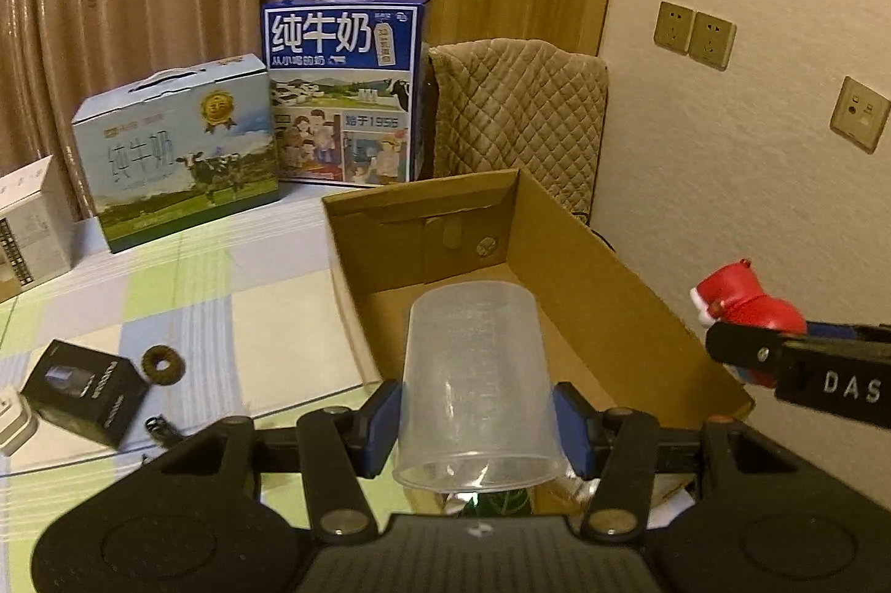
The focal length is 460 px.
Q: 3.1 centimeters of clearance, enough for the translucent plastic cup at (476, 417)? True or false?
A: False.
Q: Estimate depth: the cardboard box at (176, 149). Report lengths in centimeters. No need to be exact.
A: I'd estimate 48 centimeters.
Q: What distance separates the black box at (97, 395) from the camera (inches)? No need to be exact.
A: Its depth is about 11 inches.
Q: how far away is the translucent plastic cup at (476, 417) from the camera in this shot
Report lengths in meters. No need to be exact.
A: 0.13 meters from the camera.
